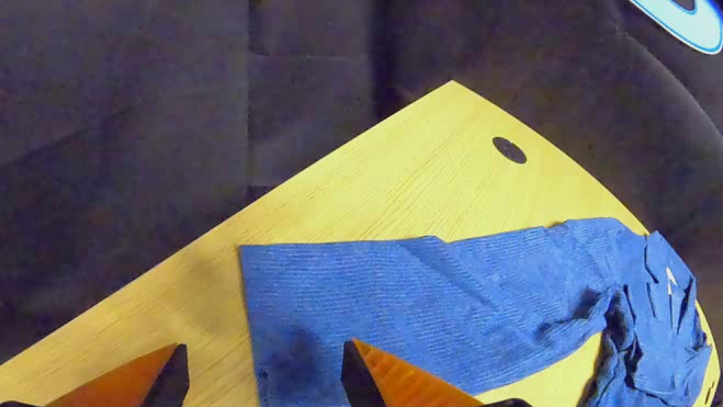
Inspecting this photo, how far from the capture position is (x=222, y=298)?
207mm

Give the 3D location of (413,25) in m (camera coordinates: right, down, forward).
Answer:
(0.113, -0.349, 0.544)

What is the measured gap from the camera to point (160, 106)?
471 mm

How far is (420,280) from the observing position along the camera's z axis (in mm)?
264

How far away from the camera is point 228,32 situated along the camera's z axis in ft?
1.543

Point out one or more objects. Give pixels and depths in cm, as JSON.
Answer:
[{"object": "stretched sleeve", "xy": [439, 306], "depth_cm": 25.2}]

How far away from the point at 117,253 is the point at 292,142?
0.466 m

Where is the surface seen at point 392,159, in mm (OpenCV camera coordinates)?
(33, -51, 361)

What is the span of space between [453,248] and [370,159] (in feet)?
0.427

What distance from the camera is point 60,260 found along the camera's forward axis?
471 mm

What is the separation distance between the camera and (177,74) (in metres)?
0.454

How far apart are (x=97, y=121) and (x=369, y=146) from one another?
395 millimetres

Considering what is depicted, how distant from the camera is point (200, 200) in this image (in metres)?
0.677

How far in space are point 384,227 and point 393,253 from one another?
0.029 m

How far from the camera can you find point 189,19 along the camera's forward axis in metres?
0.403

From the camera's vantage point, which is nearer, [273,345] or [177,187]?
[273,345]

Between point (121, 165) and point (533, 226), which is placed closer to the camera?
point (533, 226)

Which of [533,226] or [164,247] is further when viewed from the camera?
[164,247]
